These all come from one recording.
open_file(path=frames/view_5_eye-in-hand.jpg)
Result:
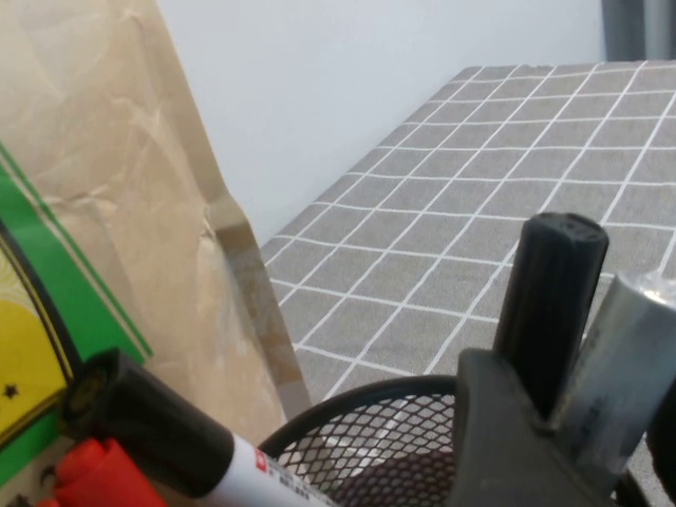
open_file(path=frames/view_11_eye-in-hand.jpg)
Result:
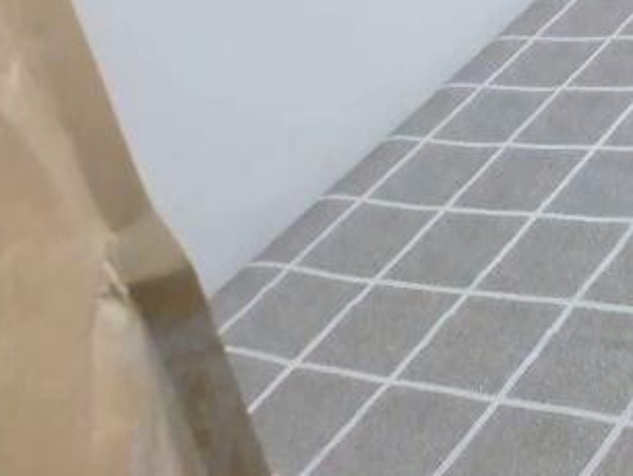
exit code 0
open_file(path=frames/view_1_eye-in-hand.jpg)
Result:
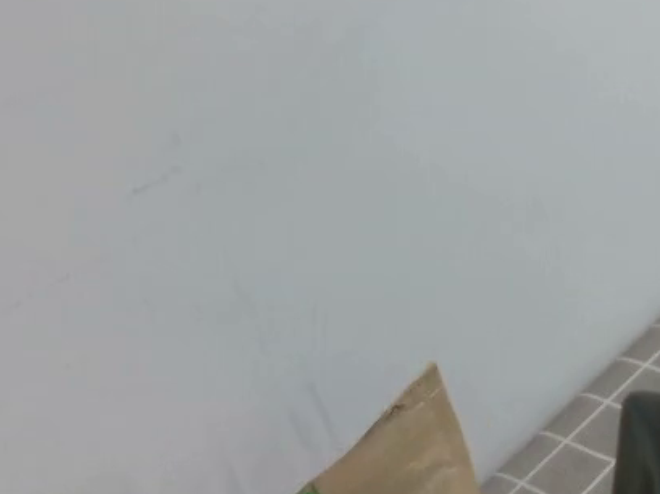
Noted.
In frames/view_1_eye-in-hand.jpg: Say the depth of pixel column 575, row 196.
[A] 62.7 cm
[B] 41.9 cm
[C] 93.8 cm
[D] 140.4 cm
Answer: A
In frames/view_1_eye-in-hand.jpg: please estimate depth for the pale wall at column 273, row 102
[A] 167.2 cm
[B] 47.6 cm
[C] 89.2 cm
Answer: B
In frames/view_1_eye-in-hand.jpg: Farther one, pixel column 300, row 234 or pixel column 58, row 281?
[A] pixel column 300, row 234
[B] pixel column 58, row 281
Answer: A
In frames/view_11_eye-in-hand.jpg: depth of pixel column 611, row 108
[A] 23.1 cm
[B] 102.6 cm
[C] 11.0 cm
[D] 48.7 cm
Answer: D
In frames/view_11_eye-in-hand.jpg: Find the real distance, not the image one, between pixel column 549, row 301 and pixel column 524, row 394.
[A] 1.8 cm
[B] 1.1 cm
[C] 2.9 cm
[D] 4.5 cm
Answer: D
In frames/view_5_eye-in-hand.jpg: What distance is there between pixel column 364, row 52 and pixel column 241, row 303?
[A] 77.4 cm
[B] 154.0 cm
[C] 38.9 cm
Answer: C
